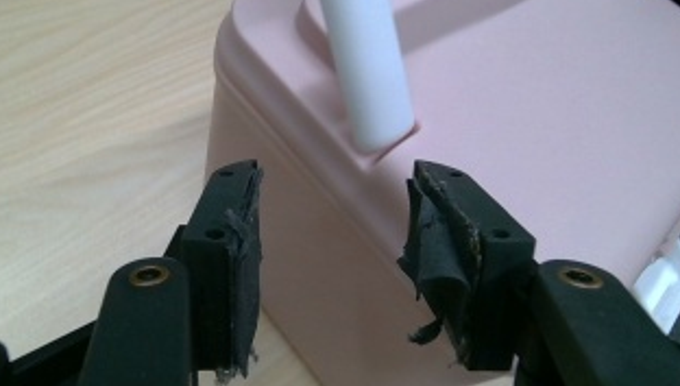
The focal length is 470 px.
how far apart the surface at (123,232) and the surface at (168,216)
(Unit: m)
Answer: About 0.026m.
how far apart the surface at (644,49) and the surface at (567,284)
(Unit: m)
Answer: About 0.180m.
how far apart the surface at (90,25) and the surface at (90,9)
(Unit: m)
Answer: About 0.017m.
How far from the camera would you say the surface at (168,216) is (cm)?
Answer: About 26.5cm.
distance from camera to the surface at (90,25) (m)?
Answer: About 0.322m.
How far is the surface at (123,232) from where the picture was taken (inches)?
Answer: About 9.9in.
